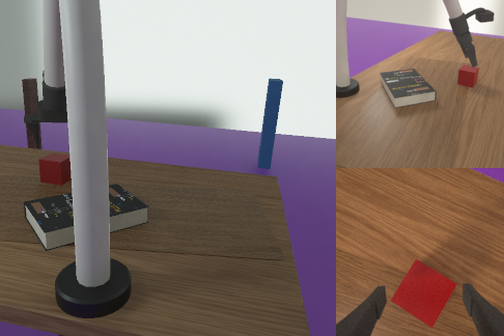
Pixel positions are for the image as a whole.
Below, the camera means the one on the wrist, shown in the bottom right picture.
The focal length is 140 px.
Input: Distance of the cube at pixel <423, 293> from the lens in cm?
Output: approximately 14.6 cm
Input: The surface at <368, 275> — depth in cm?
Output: approximately 20.7 cm
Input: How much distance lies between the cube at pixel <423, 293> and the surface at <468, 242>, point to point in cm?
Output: approximately 10.5 cm
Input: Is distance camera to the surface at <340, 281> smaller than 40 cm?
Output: yes
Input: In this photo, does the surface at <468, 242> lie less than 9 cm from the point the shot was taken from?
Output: no
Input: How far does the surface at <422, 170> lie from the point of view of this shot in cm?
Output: approximately 22.4 cm
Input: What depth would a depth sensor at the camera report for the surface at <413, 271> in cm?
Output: approximately 15.0 cm
